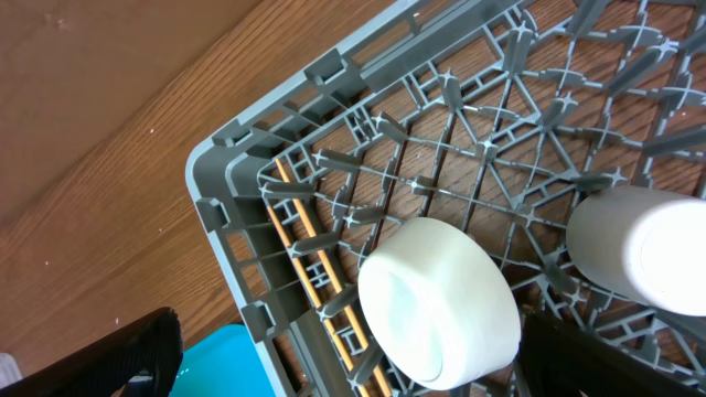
1. Distance of pixel (607, 76) from the lens?
A) 15.5cm
B) 27.1cm
C) 47.6cm
D) 8.8cm
B) 27.1cm
2. What is the distance between the camera and pixel (114, 63)?
A) 227.3cm
B) 37.2cm
C) 68.0cm
D) 124.3cm
B) 37.2cm
3. More than 62cm between the camera and pixel (177, 146)?
A) Yes
B) No
B) No
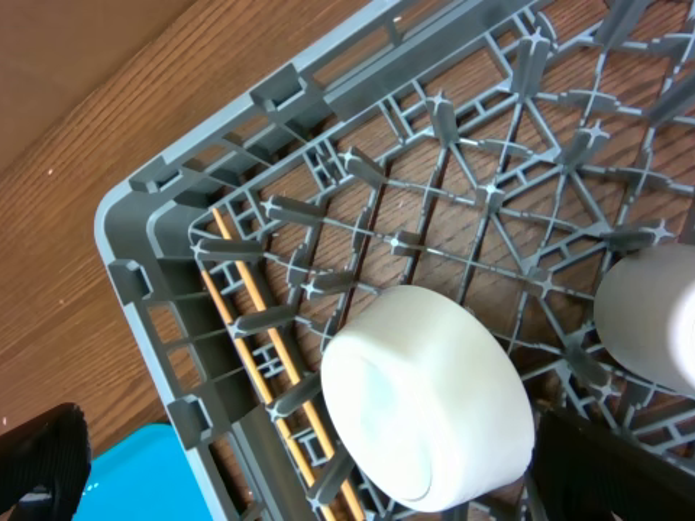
4. Distance of pixel (375, 28) from the lens?
A) 24.6cm
B) 16.5cm
A) 24.6cm
5. What is the distance between the camera and pixel (168, 171)?
A) 28.1cm
B) 55.4cm
C) 109.3cm
D) 14.2cm
A) 28.1cm
6. More than 65cm between the camera and pixel (148, 362)?
A) No
B) Yes
A) No
